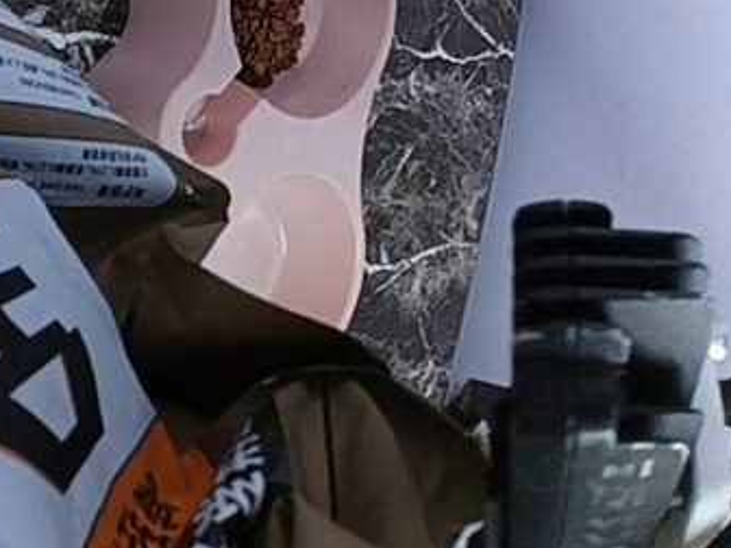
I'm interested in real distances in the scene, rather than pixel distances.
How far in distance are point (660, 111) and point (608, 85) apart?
0.06m

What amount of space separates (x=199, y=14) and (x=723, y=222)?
500 millimetres

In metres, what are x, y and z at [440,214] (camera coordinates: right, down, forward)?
(0.062, -0.049, 0.611)

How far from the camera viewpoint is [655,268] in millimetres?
82

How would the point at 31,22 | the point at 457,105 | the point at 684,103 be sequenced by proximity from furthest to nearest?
the point at 684,103, the point at 457,105, the point at 31,22

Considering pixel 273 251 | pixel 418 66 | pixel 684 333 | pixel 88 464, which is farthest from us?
pixel 418 66

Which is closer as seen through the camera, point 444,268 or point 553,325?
point 553,325

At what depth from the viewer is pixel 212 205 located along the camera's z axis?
0.695 feet

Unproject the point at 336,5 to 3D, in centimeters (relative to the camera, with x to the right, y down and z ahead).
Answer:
(-1.5, -15.6, 41.5)

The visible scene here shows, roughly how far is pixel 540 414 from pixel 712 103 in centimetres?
63.7

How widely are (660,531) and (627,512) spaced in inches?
0.41

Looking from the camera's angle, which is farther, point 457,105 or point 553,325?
point 457,105

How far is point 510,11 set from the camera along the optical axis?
0.62 metres

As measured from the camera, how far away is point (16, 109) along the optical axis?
0.15 meters

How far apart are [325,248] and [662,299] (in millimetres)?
372

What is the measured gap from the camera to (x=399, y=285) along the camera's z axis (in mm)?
587

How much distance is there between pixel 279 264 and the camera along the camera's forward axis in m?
0.46

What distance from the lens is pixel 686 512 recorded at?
0.09 m

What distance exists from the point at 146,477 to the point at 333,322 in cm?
34.5

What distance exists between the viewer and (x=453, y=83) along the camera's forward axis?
57.7cm

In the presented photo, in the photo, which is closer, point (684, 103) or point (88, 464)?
point (88, 464)

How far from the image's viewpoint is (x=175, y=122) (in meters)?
0.31

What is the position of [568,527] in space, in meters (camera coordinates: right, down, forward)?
(0.026, 0.032, 0.089)
